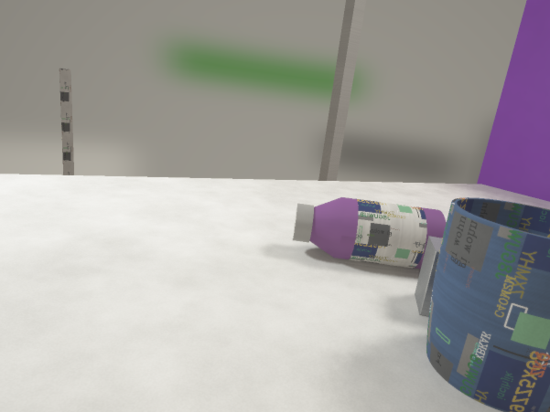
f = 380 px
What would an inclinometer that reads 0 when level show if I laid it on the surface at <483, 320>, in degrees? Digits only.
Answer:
86
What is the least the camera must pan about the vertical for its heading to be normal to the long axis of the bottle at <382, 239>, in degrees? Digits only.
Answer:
4
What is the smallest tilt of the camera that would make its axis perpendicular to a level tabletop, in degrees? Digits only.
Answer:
75
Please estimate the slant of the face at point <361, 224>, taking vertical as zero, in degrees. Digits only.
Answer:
28
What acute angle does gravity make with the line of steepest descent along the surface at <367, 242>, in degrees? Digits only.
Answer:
4
